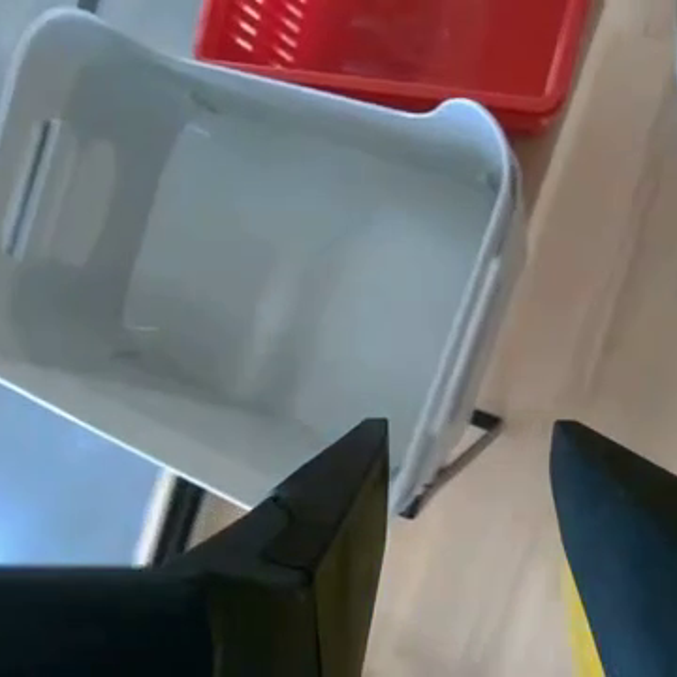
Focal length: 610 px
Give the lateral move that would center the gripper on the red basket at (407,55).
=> From here, 2.0 centimeters left.
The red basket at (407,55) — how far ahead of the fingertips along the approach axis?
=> About 23.4 centimeters along the axis.
